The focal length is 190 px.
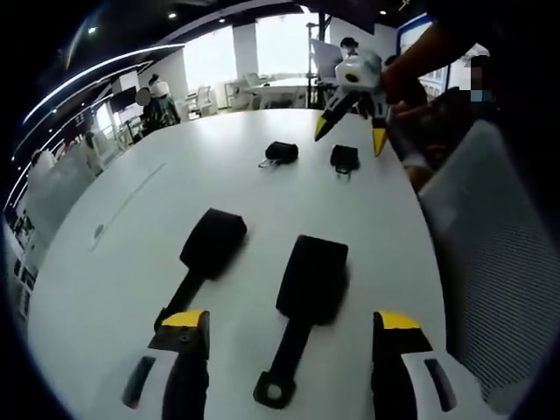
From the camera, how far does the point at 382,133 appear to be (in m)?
0.272

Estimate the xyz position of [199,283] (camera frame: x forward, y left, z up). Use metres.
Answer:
(0.174, 0.095, -0.064)

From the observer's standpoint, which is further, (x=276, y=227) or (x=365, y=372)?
(x=276, y=227)

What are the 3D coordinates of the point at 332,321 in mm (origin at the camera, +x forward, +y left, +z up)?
(146, -39, -88)

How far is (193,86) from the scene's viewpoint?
10.197ft

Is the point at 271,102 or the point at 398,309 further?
the point at 271,102

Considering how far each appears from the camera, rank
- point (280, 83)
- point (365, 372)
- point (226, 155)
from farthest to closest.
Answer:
point (280, 83)
point (226, 155)
point (365, 372)

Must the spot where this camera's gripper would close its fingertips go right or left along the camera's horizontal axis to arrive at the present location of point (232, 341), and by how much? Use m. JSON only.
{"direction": "left", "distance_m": 0.054}

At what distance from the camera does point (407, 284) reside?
159mm

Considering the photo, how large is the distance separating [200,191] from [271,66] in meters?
4.212

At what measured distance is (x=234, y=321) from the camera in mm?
149

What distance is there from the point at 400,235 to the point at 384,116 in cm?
21.5

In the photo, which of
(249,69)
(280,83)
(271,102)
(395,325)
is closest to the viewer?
(395,325)

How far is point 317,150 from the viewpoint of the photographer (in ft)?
1.159

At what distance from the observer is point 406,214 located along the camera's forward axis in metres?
0.225

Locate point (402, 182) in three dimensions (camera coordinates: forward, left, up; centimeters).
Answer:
(27.5, -20.0, 7.1)

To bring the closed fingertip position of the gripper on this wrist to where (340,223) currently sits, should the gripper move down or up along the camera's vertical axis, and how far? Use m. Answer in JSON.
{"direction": "up", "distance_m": 0.058}

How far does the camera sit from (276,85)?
156.2cm

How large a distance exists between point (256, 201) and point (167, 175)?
25.2 centimetres

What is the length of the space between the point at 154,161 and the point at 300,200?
0.464 meters

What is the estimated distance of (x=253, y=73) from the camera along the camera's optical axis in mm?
1856

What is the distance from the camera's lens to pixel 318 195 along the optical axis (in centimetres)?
25.7

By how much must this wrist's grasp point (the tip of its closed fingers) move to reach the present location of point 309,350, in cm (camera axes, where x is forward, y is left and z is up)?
(1.4, -1.4, -4.9)

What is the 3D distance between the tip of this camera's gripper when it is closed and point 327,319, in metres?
0.052

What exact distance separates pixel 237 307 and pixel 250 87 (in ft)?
7.580

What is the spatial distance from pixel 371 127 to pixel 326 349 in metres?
0.566

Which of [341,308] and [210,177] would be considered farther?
[210,177]
